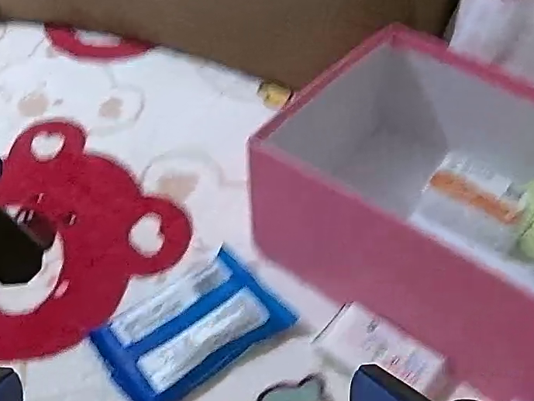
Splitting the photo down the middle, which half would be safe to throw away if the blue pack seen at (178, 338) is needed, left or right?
right

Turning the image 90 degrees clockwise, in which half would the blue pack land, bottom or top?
top

